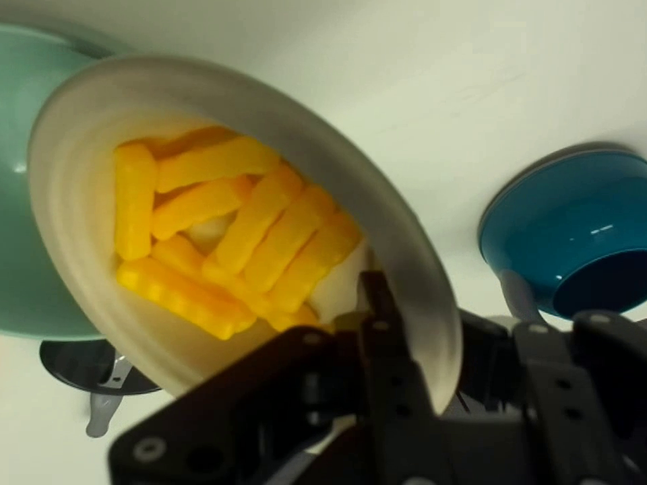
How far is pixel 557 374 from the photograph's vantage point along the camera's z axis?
0.326 ft

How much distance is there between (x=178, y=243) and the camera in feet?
0.59

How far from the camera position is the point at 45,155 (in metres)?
0.15

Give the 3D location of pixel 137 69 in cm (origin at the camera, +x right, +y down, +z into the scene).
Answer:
(-4.7, -4.4, 12.3)

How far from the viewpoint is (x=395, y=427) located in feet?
0.28

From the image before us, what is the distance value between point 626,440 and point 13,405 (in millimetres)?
517

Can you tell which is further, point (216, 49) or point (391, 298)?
point (216, 49)

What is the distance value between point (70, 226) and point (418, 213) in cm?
25.4

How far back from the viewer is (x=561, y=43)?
0.28 metres

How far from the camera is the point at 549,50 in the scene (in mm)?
287

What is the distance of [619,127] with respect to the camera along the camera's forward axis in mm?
341

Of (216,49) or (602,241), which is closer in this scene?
(216,49)

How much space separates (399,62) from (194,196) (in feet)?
0.53

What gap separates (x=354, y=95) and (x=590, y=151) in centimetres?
17.1

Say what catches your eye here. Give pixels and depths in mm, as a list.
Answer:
- fries (235,230): 165 mm
- plate (73,222): 173 mm

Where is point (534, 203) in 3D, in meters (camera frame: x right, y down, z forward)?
(0.140, -0.026, 0.340)

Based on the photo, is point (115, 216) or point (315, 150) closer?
point (315, 150)

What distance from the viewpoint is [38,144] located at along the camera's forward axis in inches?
5.99
